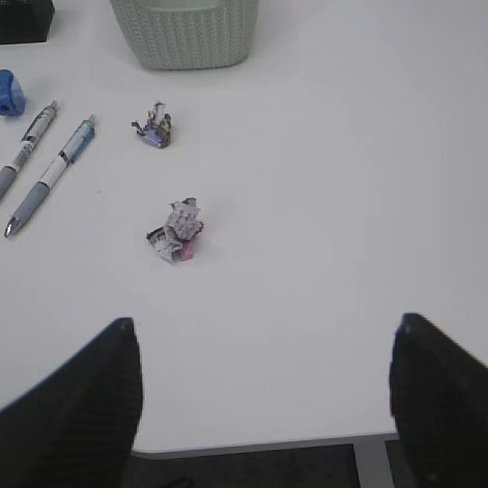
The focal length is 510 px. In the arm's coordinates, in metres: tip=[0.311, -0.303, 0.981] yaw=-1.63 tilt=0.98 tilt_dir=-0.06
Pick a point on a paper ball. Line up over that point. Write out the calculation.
Paper ball: at (174, 230)
Spot straight below the gripper: (261, 460)
Offset right in the image: about -0.063 m
Offset up in the image: about 0.158 m
Image right, in the arm's axes = (cos(yaw), sin(yaw)) = (cos(-1.63), sin(-1.63)) = (-0.059, -0.998)
Image up, in the arm's axes = (-sin(yaw), cos(yaw)) = (0.998, -0.059)
Move = offset right * image right + offset up * image up = -0.063 * (-0.059, -0.998) + 0.158 * (0.998, -0.059) = (0.161, 0.054) m
New position = tip + move = (0.311, -0.303) + (0.161, 0.054) = (0.472, -0.249) m
Distance to move = sqrt(0.161^2 + 0.054^2) = 0.170 m
Lined up before the move (within 0.02 m)? 0.170 >= 0.02, so no
